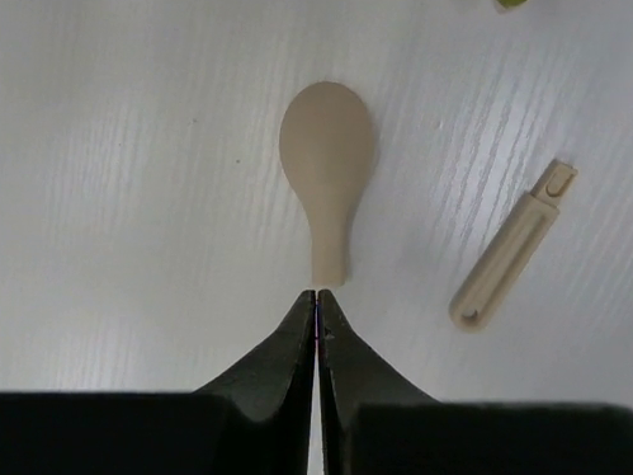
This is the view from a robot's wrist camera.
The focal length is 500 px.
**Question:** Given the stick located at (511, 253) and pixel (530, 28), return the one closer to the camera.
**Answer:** pixel (530, 28)

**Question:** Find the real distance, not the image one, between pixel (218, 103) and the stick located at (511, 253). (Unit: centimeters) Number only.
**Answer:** 12.3

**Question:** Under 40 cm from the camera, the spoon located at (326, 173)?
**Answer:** Yes.

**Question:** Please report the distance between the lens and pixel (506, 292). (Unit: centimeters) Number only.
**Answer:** 19.2

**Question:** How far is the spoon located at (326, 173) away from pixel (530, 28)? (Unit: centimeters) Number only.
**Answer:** 8.4

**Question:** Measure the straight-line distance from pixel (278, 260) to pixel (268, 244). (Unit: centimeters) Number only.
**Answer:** 0.8

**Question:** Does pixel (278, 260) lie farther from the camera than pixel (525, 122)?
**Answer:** Yes.

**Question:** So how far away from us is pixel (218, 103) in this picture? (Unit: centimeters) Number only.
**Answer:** 18.4

